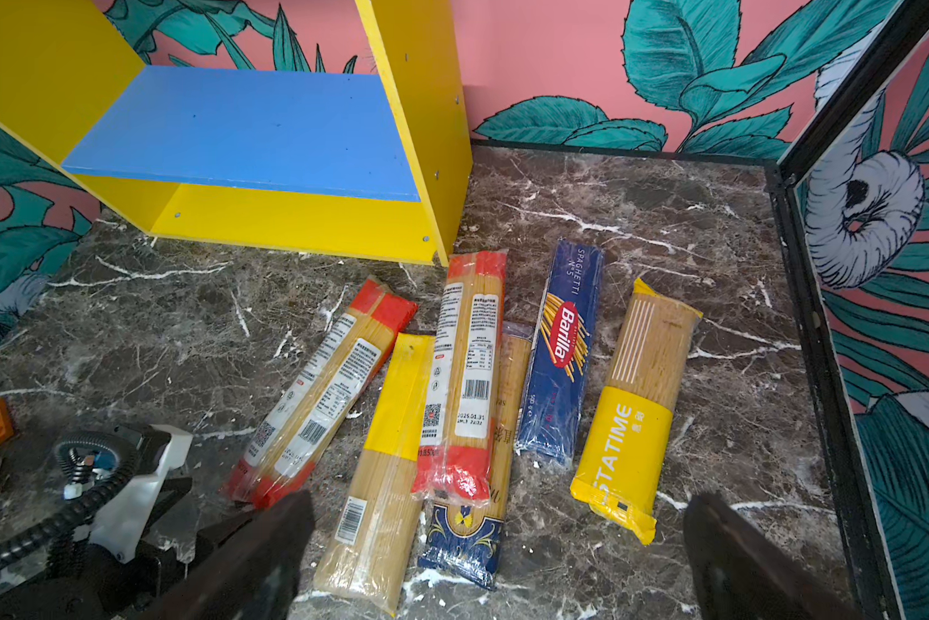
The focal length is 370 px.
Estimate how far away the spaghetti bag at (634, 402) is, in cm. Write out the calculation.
Real span ≈ 25.6 cm
Edges: (610, 519), (658, 294)
Span in the image = √((658 - 610)² + (519 - 294)²) = 230 px
Depth = focal length · real span / span in the image = 370 · 25.6 / 230 = 41.2 cm
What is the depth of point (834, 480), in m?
0.410
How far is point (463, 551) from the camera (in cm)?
37.0
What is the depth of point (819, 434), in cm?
42.8
